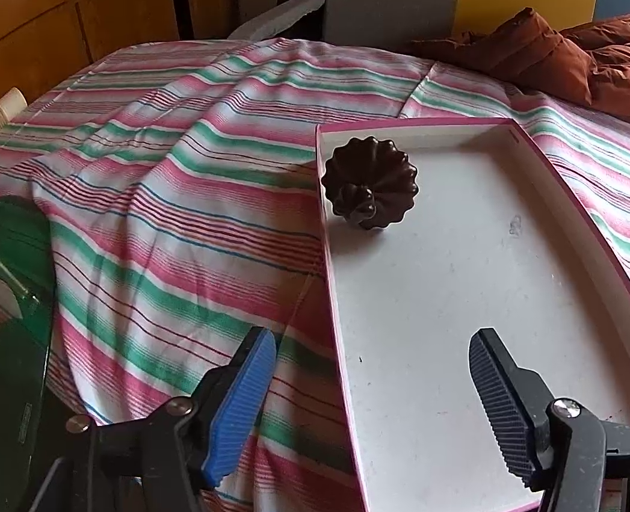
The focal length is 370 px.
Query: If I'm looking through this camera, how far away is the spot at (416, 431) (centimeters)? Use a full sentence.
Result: From the viewpoint of this photo, the spot at (416, 431) is 17.2 centimeters away.
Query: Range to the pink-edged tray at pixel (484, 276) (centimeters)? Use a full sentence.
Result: From where the picture was taken, the pink-edged tray at pixel (484, 276) is about 22.6 centimeters away.
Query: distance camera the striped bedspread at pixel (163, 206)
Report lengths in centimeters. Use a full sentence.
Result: In this image, the depth of the striped bedspread at pixel (163, 206) is roughly 30.3 centimeters.
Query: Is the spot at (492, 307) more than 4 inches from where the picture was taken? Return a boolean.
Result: True
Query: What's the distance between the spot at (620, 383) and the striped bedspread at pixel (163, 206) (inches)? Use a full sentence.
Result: The Euclidean distance from the spot at (620, 383) to the striped bedspread at pixel (163, 206) measures 14.6 inches.
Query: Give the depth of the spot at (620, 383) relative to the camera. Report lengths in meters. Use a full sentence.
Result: The range from the camera to the spot at (620, 383) is 0.160 meters.
